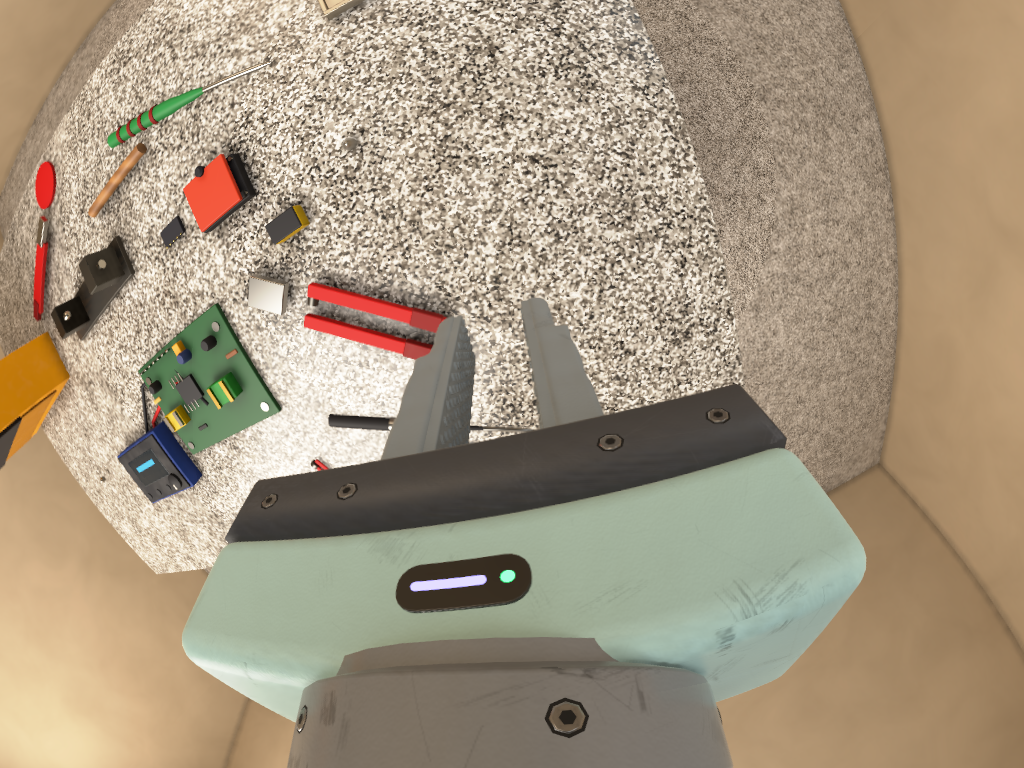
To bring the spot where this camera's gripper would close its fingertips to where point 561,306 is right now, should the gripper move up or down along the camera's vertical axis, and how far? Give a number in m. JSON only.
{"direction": "up", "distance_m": 0.075}

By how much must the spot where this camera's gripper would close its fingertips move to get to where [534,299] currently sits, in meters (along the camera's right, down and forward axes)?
(0.016, -0.012, -0.012)

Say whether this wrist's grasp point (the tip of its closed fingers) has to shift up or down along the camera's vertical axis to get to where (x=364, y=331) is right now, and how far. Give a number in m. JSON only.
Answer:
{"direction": "up", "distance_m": 0.044}

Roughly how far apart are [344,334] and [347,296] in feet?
0.17

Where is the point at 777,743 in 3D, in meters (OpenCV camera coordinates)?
(0.989, 1.340, 0.856)

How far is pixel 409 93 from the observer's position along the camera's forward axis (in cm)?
38.5

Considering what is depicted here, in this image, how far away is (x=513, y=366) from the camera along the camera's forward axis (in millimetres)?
550

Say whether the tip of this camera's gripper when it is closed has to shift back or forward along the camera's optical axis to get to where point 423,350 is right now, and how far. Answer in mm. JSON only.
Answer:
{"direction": "forward", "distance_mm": 329}

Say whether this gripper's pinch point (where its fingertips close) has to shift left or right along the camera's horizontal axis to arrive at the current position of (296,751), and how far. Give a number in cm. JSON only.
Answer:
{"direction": "left", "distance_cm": 1.8}

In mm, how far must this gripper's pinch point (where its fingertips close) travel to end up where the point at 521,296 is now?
333

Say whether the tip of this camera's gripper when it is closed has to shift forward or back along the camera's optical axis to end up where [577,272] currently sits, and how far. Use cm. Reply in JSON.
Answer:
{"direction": "forward", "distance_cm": 30.7}

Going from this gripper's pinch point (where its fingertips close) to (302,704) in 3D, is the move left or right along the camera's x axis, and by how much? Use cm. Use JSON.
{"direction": "left", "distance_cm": 2.0}

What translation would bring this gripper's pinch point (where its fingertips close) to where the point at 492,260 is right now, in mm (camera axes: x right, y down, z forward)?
(-17, -128, 300)

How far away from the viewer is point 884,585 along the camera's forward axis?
1110 millimetres

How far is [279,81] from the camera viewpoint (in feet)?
1.18

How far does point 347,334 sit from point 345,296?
5.2 centimetres

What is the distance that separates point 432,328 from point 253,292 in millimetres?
261

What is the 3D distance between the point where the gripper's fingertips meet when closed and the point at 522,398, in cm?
39.2

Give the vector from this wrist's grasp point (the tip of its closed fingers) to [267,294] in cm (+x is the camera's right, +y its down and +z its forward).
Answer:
(-32.2, -9.7, 28.8)

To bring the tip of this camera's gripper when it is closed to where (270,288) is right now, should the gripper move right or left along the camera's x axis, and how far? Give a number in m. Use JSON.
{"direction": "left", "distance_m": 0.315}
